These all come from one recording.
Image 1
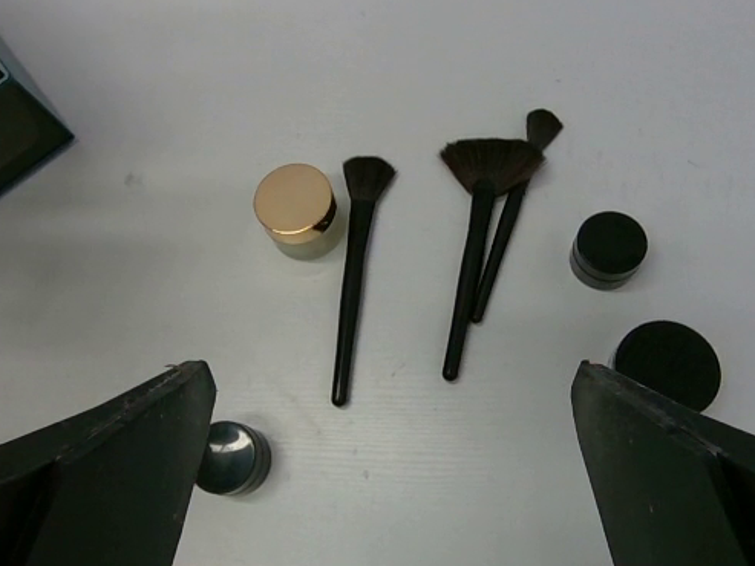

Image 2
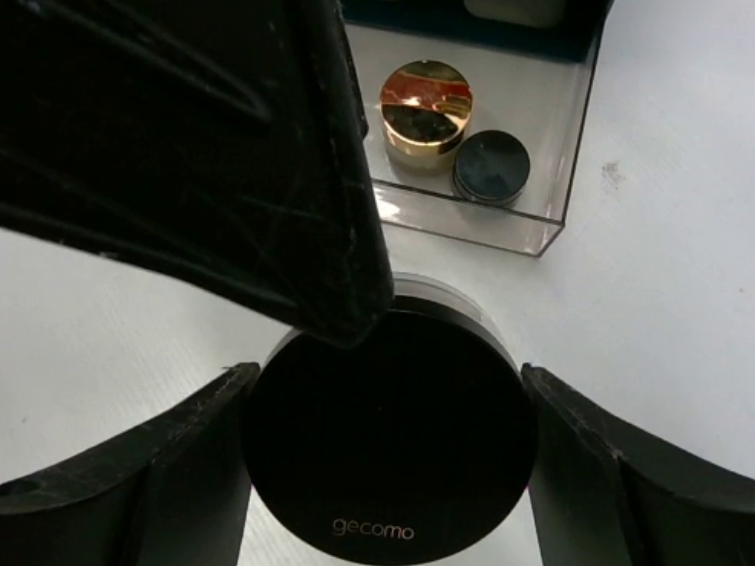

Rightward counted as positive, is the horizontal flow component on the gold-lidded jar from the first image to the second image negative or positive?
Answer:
Positive.
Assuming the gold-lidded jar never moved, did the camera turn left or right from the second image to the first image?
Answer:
Right.
